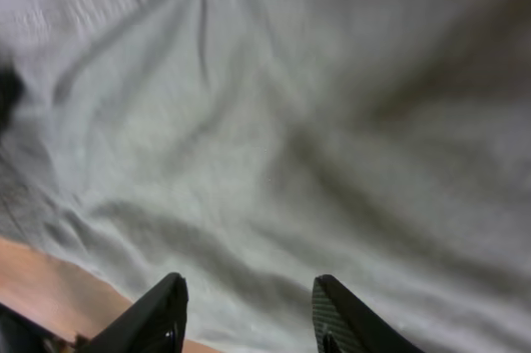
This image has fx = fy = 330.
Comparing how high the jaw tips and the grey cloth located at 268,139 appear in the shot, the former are lower.
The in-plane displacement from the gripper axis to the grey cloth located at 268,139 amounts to 0.009 m right and 0.022 m up.
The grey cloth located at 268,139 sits 0.076 m from the gripper's fingertips.
